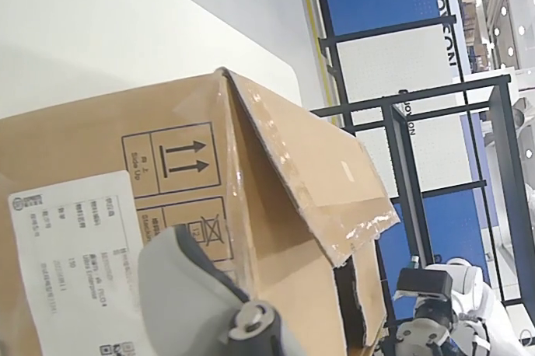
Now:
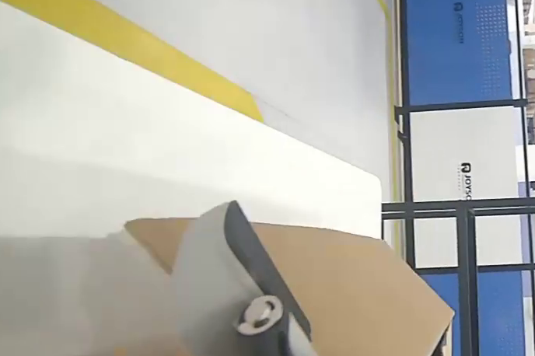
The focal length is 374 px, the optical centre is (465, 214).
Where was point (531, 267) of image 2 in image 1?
[481, 183]
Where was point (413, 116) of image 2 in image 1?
[340, 47]
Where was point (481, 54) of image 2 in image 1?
out of view
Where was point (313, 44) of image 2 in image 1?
out of view
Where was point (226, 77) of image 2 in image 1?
hidden
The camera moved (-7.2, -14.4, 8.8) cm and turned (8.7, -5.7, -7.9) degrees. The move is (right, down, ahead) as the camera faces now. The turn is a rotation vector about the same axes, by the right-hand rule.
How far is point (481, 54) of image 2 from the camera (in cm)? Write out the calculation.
Same point in image 1: out of view, so can't triangulate
Estimated depth: about 306.9 cm
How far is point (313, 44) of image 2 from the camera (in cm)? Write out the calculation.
Same point in image 1: out of view, so can't triangulate
Estimated depth: about 167.5 cm
